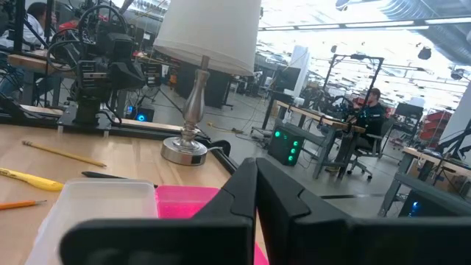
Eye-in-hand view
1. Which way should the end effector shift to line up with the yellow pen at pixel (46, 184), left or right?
Left.
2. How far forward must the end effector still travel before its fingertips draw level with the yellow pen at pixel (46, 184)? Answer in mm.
237 millimeters.
